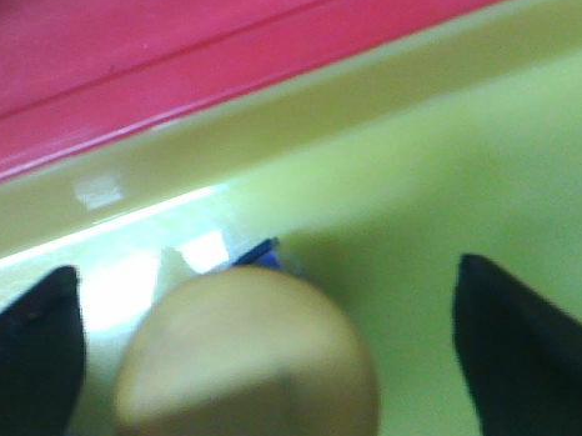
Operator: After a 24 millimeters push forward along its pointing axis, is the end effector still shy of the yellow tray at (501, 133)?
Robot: yes
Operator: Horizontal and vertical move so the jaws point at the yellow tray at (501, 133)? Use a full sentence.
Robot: Depth aside, aligning with the yellow tray at (501, 133) needs a move of 58 millimeters to the right and 16 millimeters up.
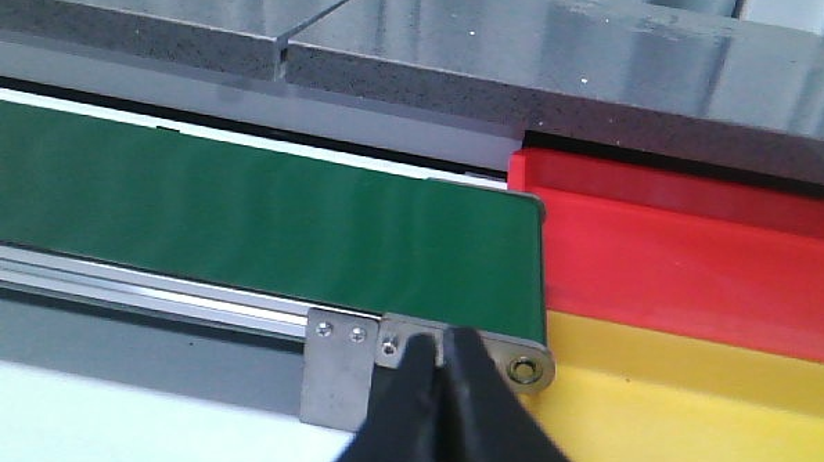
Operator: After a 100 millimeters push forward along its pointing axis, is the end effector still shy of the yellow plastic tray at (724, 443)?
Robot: yes
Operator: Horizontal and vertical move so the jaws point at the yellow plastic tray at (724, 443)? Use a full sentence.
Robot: Depth aside, aligning with the yellow plastic tray at (724, 443) needs a move of 147 millimeters to the right and 178 millimeters down.
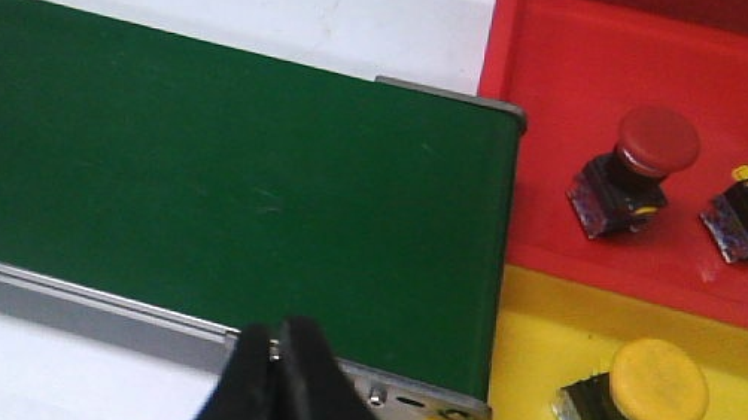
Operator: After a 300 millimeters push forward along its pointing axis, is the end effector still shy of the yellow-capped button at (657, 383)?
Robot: no
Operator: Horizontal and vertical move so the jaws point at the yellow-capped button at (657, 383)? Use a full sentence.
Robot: Depth aside, aligning with the yellow-capped button at (657, 383) needs a move of 147 millimeters to the right and 106 millimeters down.
